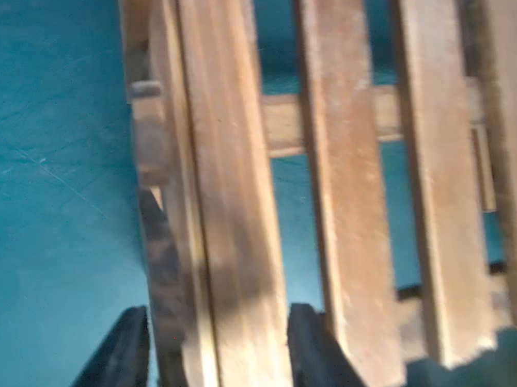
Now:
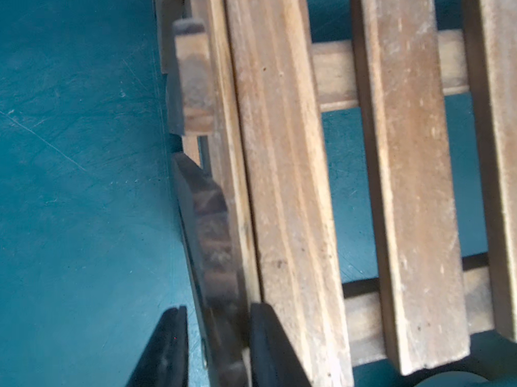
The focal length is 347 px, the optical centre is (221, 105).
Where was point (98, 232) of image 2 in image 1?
[119, 282]
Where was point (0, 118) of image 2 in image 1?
[31, 166]
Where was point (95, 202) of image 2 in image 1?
[118, 251]
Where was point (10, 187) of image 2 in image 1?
[36, 235]
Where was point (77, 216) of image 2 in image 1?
[100, 266]
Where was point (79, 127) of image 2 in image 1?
[107, 177]
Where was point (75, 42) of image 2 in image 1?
[109, 95]
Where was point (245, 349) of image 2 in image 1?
moved
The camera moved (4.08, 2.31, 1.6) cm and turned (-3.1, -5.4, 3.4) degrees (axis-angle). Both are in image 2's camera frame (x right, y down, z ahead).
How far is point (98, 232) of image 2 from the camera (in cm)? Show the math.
Match in image 1: (119, 282)
Lens distortion: small, but non-square pixels can throw off triangulation
Depth ~ 22.7 cm
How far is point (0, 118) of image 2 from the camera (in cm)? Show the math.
Match in image 1: (31, 166)
Lens distortion: small
Without the rotation = (31, 166) rotated by (3.1, 5.4, -3.4) degrees = (76, 154)
Disparity in x = 76 - 0 = 76 px
Pixels from centre = 76 - 221 = -145 px
Depth = (focal length * move right - pixels from centre * move ahead) / disparity = (347 * 4.08 - (-145) * 1.6) / 76 = (1415.76 - (-232)) / 76 = 1647.76 / 76 = 21.7 cm
